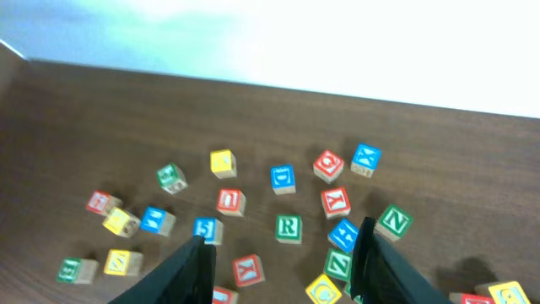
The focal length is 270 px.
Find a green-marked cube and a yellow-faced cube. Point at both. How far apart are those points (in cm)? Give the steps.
Green-marked cube: at (288, 222), depth ≈ 34.7 cm
Yellow-faced cube: at (222, 157), depth ≈ 40.5 cm
Difference across the image ≈ 12.3 cm
Depth difference = 40.5 − 34.7 = 5.8 cm
Straight-line distance = √(difference across the image² + depth difference²) = √(12.3² + 5.8²) = 13.6 cm
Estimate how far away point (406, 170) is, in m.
0.38
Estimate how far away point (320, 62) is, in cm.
40.4
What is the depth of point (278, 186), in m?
0.37
